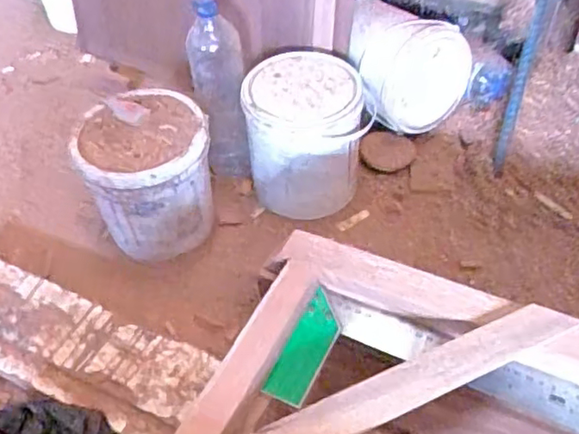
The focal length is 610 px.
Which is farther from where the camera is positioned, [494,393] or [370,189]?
[370,189]

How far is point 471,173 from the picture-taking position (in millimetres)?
1045

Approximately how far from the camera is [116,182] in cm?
80.9

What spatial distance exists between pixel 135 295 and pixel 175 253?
8.6 centimetres

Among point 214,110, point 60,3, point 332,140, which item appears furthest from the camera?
point 60,3

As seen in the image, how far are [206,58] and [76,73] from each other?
0.534m

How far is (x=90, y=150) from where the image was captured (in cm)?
83.6

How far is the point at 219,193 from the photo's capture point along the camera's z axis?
1.015 metres

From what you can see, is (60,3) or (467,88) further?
(60,3)

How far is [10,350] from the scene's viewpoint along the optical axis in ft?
2.686

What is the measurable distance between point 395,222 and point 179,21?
0.859 m

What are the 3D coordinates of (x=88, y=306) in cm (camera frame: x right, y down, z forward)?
(-27.8, 12.3, 84.8)

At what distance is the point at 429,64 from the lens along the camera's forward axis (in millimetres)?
1068

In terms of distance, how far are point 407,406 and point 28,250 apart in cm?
72.8

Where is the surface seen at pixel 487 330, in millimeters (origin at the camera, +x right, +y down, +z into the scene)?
(167, 96, 519)

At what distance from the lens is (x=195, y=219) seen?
35.91 inches

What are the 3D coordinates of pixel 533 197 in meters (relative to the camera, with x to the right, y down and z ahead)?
(0.400, -0.032, 1.007)

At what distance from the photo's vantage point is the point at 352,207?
101.5 cm

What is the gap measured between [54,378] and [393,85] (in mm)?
724

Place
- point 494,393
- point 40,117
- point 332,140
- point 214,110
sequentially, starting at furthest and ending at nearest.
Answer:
point 40,117
point 214,110
point 332,140
point 494,393

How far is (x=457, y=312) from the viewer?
0.554 meters

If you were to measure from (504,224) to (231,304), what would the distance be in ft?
1.477

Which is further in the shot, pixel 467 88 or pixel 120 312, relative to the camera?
pixel 467 88
